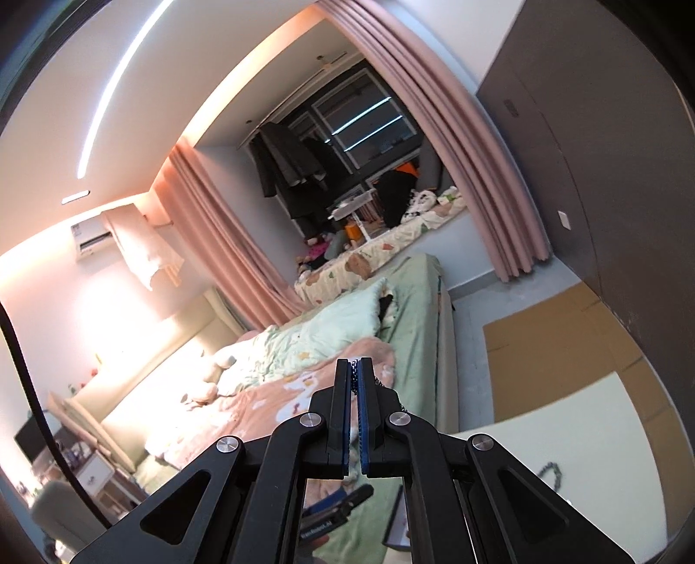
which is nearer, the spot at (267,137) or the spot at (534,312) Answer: the spot at (534,312)
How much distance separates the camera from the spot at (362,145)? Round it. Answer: about 2.4 m
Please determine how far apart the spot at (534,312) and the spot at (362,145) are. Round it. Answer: about 2.2 m
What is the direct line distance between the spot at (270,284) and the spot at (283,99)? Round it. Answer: about 1.9 m
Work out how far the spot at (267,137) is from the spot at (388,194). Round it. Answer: about 1.2 m
